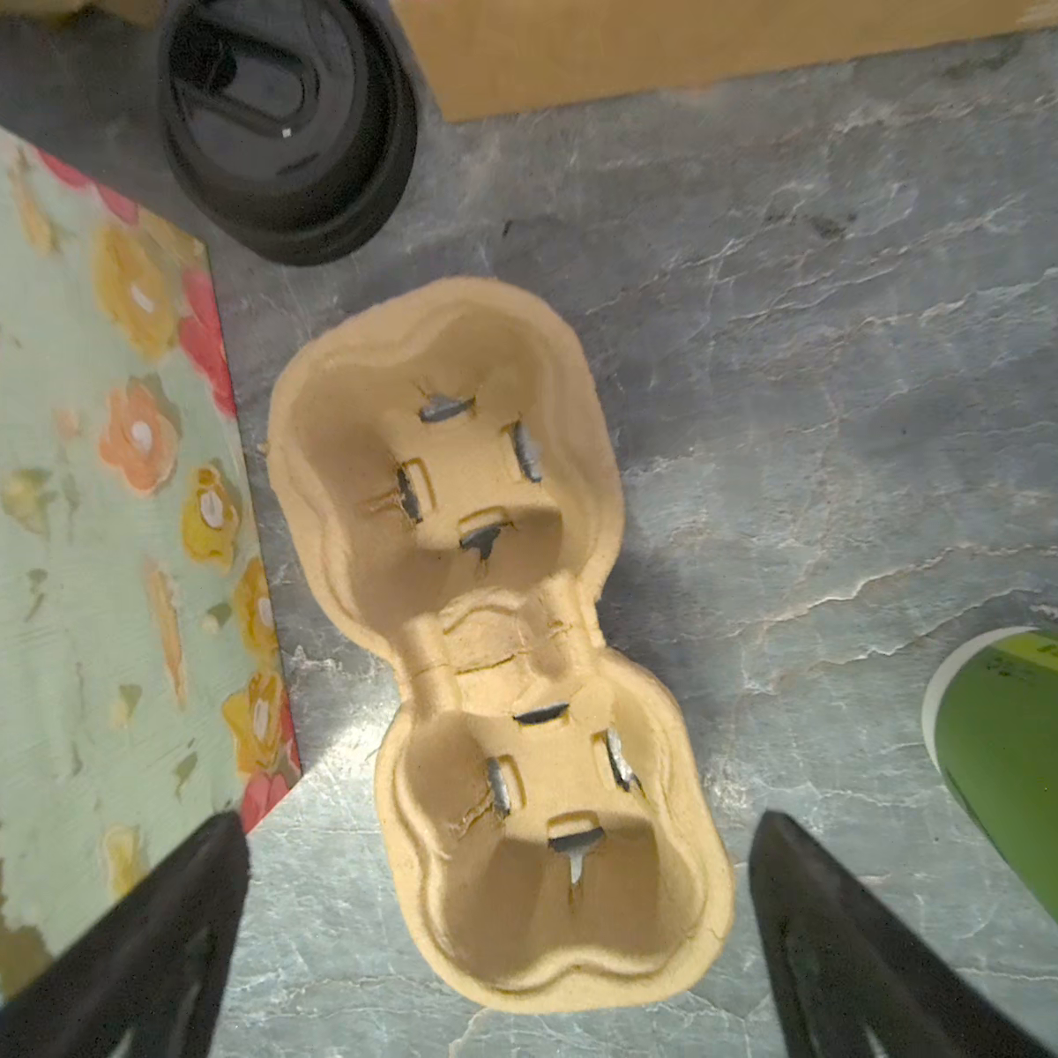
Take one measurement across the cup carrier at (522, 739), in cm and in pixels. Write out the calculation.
Actual size ≈ 21.3 cm
Opposite edges: (393, 299), (601, 1008)
Size in the image = √((601 − 393)² + (1008 − 299)²) = 739 px
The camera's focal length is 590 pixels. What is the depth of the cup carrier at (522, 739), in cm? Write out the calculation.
Depth = focal length × actual size ÷ size in the image = 590 × 21.3 ÷ 739 = 17.0 cm
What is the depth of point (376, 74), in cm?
20.1
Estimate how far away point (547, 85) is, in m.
0.201
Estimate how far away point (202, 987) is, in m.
0.088
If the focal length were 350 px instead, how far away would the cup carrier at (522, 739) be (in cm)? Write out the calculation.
Depth = focal length × actual size ÷ size in the image = 350 × 21.3 ÷ 739 = 10.1 cm
